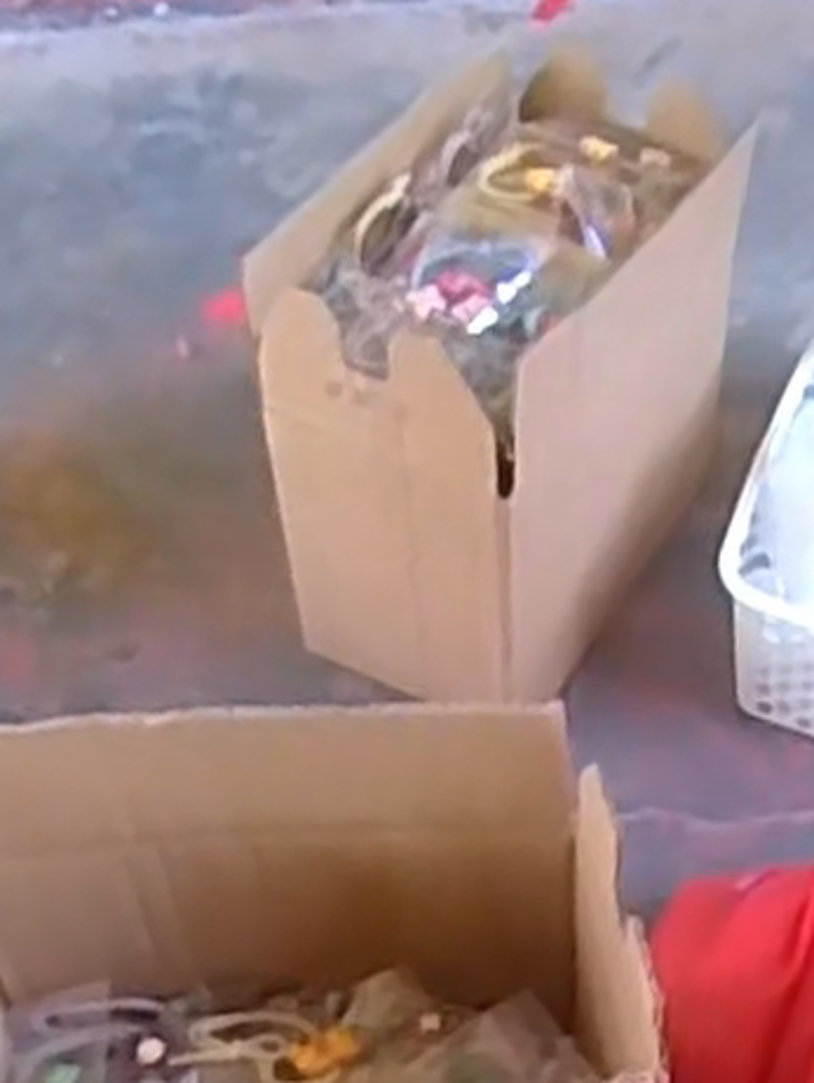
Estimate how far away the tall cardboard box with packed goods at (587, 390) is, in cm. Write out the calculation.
Opposite edges: (515, 39), (515, 704)
Actual size ≈ 32.6 cm
Apparent size = 704 − 39 = 665 px
Focal length ≈ 1740 px
Distance = focal length × actual size / apparent size = 1740 × 32.6 / 665 = 85.3 cm
